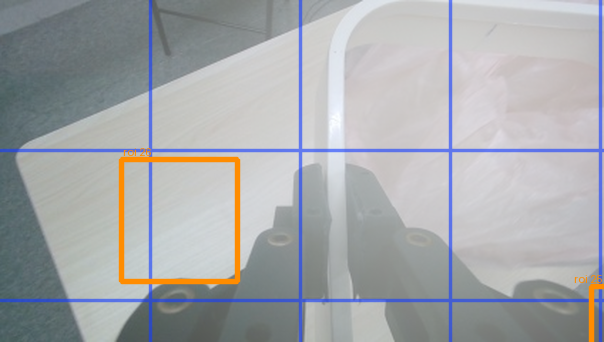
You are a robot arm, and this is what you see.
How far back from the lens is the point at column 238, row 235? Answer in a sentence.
Relative to the camera, the point at column 238, row 235 sits at a depth of 43.6 cm.

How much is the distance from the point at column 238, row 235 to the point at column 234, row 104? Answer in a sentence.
The distance separating the point at column 238, row 235 and the point at column 234, row 104 is roughly 21.1 cm.

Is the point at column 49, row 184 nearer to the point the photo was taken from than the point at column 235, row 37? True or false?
true

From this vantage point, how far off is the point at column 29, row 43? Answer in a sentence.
The point at column 29, row 43 lies at roughly 125.4 cm from the camera.

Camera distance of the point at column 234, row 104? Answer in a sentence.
From the lens, the point at column 234, row 104 is about 50.2 cm away.

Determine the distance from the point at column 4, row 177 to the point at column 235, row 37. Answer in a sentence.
The estimated distance from the point at column 235, row 37 to the point at column 4, row 177 is 100.0 cm.

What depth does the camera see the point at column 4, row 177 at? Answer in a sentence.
From the lens, the point at column 4, row 177 is about 107.7 cm away.

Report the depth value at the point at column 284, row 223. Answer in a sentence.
The depth of the point at column 284, row 223 is 8.6 cm.

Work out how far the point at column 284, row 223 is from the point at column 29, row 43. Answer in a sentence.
The distance of the point at column 284, row 223 from the point at column 29, row 43 is about 169.8 cm.

